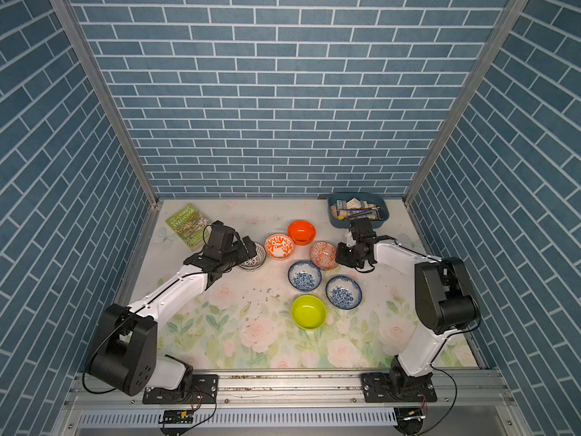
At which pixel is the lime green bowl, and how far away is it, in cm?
(309, 312), 89.3 cm
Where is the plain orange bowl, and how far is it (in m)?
(301, 232), 1.086 m
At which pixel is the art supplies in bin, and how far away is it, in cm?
(354, 209), 116.7 cm
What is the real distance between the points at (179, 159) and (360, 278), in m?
0.85
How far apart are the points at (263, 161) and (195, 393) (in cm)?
83.4
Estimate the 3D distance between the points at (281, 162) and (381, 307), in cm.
66.5
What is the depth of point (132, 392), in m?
0.43
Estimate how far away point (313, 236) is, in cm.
105.4
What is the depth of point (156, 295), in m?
0.50
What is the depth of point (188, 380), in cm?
66.5
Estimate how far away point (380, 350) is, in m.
0.83
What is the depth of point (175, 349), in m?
0.82
